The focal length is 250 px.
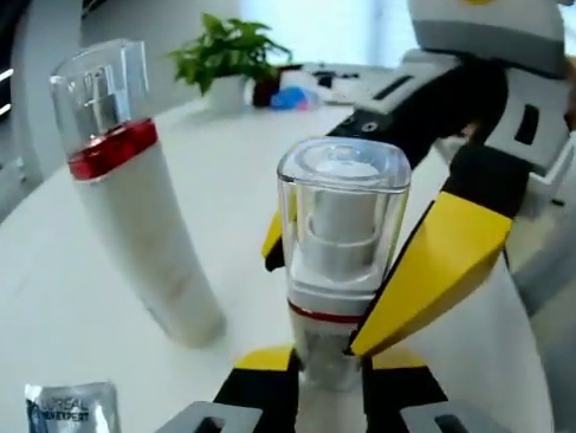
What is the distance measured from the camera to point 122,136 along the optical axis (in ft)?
0.262

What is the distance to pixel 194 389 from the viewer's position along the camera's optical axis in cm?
11.5

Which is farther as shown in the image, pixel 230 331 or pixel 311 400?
pixel 230 331

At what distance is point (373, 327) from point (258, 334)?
0.111m

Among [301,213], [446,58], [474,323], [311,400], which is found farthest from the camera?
[474,323]

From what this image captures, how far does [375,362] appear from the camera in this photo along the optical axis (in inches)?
3.20

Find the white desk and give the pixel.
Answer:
(60, 290)

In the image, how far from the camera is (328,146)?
6.6 cm

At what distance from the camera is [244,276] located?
0.628ft

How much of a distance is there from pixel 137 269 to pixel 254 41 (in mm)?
829

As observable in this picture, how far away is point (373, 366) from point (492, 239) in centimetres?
6.6

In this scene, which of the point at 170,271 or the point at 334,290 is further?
the point at 170,271

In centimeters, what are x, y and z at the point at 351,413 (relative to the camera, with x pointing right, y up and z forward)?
(3.0, -10.4, 10.0)

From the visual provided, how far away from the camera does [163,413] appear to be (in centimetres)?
10.0

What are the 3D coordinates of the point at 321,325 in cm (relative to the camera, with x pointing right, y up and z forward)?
(1.0, -3.3, 7.1)

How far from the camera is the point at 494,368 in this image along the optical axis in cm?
9.8

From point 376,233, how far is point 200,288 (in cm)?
11.0

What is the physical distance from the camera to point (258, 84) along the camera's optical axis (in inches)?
31.43
